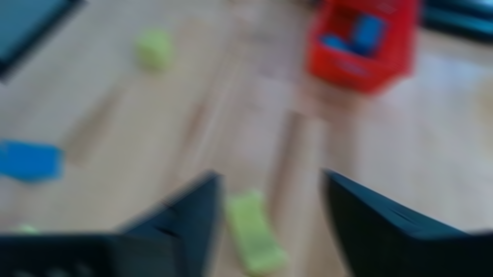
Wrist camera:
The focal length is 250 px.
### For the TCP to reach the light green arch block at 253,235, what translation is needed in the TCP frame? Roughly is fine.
left 1 cm / down 10 cm / forward 8 cm

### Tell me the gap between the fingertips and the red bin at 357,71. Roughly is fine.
23 cm

